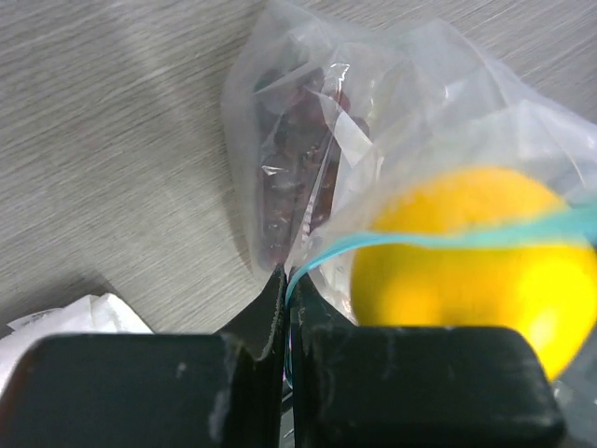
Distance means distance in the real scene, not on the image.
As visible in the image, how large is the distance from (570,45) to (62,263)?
0.504m

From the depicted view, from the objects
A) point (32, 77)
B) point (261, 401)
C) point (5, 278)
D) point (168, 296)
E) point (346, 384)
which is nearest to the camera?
point (346, 384)

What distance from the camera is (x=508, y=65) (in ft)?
1.139

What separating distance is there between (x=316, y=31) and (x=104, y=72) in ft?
0.453

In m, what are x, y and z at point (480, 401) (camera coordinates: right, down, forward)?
(0.015, 0.015, 0.030)

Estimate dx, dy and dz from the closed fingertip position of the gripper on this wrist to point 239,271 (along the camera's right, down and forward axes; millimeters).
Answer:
(-43, 16, 131)

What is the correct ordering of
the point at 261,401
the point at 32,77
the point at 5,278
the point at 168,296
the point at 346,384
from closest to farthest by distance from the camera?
1. the point at 346,384
2. the point at 261,401
3. the point at 32,77
4. the point at 5,278
5. the point at 168,296

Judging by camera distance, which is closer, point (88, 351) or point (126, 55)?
point (88, 351)

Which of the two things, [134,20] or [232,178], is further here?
[232,178]

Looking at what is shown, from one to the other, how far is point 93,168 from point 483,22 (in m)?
0.327

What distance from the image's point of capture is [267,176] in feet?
0.907

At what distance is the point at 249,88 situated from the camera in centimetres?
24.1

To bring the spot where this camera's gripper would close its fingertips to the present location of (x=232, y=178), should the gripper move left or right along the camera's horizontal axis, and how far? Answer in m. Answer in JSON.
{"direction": "left", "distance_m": 0.043}

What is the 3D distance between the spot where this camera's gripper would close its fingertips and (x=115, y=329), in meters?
0.120

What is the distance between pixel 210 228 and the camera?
25.6cm

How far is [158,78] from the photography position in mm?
207

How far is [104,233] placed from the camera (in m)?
0.222

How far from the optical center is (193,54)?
0.212m

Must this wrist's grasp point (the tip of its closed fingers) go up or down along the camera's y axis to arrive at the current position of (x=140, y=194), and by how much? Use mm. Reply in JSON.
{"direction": "up", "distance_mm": 38}

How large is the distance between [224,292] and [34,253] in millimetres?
124

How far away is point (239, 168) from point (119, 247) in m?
0.093

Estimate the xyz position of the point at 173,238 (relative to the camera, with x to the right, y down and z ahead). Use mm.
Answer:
(-85, 8, 245)

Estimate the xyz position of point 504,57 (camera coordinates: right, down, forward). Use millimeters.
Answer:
(192, -158, 339)

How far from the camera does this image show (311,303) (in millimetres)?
101

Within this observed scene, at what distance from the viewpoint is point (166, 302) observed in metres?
0.260

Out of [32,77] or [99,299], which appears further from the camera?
[99,299]

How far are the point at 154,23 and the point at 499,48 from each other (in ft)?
0.983
